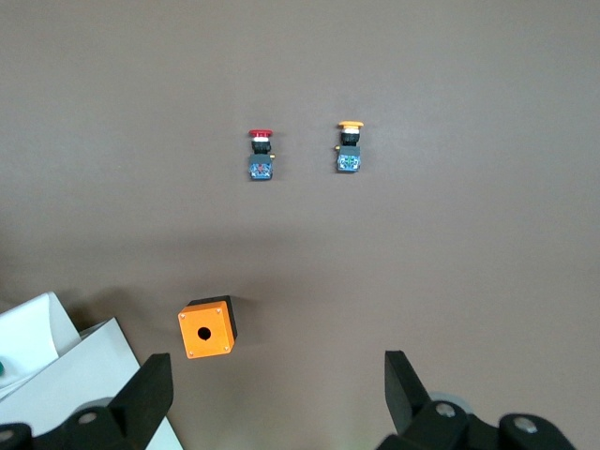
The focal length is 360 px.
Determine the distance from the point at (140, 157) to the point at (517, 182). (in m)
0.629 m.
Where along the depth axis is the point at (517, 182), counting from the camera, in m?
0.597 m.
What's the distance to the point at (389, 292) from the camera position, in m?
0.630 m.
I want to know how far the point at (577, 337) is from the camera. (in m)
0.635 m.
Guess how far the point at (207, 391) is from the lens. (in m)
0.664 m.
